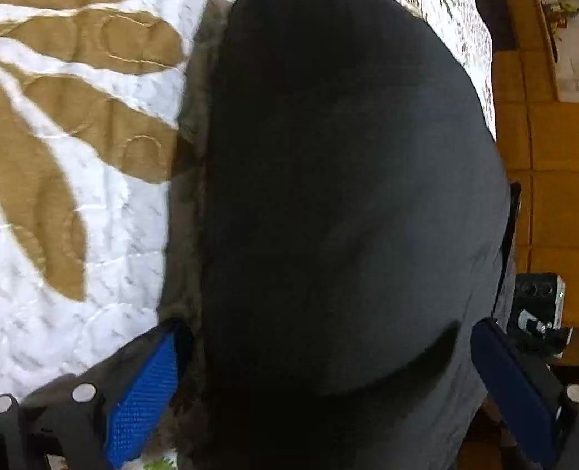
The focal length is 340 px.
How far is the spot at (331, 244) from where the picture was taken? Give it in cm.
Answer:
8.9 cm or so.
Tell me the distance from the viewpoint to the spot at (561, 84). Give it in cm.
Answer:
It's about 163.1 cm away.
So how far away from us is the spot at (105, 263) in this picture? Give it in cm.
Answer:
I'd say 9.0 cm.
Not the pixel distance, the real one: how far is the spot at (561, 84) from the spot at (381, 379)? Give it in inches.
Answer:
Close to 102.7 in.
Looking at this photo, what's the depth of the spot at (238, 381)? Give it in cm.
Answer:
Estimated at 10.1 cm.
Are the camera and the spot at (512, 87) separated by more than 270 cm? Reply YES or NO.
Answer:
NO
